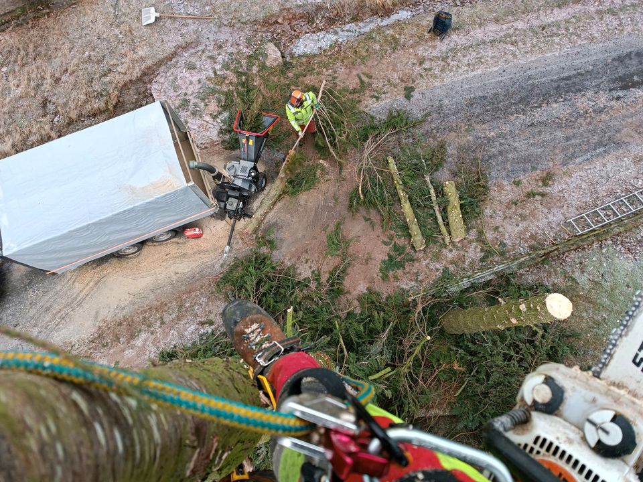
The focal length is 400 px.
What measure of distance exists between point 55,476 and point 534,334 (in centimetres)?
730

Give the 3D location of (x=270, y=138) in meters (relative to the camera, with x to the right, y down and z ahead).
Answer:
(-1.06, -2.14, 8.36)

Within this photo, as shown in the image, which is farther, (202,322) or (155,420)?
(202,322)

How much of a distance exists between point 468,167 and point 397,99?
82.2 inches

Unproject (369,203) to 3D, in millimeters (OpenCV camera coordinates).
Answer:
(937, -727, 7812)

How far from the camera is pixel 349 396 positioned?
7.43 feet

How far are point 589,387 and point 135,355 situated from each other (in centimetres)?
711

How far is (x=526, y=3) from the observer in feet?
28.8

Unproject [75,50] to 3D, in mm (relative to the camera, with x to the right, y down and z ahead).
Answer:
(-5384, -4168, 8734)

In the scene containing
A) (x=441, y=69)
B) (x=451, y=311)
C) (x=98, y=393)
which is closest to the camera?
(x=98, y=393)

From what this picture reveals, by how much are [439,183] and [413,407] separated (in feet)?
13.7

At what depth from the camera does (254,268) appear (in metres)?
7.65

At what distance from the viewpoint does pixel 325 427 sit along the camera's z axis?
6.97 ft

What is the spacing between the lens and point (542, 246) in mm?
7492

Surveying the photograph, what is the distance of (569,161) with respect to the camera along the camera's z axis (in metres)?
7.91

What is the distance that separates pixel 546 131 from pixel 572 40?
2267 millimetres

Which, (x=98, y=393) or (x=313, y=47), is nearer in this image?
(x=98, y=393)

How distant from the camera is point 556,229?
297 inches

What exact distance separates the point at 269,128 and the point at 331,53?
2.80 meters

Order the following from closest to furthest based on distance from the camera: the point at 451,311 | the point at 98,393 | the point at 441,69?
1. the point at 98,393
2. the point at 451,311
3. the point at 441,69

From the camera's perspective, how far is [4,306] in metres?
7.90

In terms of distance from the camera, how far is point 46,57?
8.72 m
